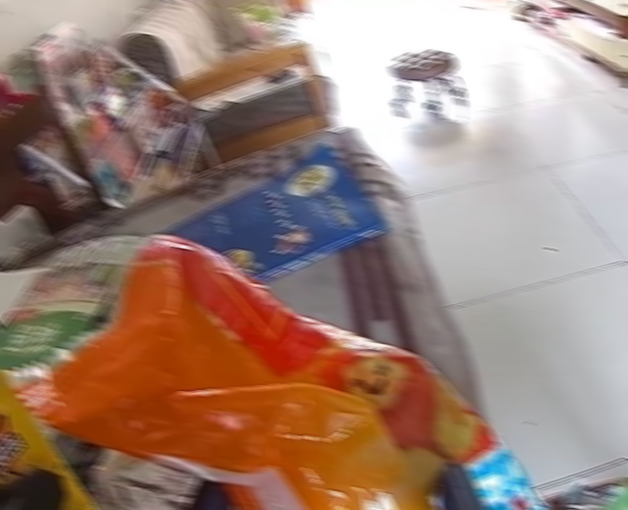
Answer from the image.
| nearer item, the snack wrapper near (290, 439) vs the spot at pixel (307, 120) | the snack wrapper near (290, 439) |
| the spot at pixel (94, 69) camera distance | 164.1 cm |
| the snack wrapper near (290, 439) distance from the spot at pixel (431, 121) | 245.0 cm |
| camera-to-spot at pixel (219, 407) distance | 10.1 cm |
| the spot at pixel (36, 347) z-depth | 55.2 cm |
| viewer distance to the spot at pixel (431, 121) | 238.8 cm |
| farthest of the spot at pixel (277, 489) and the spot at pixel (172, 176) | the spot at pixel (172, 176) |
